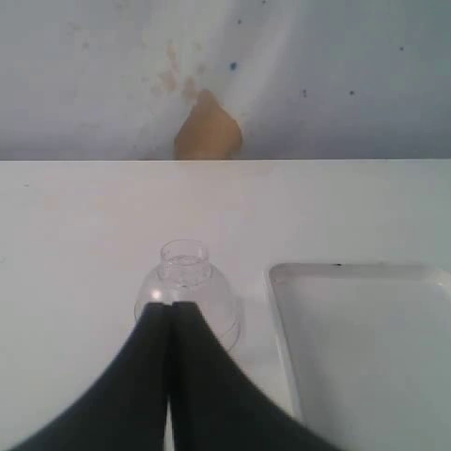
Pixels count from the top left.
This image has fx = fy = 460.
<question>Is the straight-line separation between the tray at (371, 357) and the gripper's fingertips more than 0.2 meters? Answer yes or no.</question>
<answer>yes</answer>
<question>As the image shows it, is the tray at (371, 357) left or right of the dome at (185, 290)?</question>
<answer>right</answer>
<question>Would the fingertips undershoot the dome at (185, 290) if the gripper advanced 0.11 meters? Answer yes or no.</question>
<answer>yes</answer>
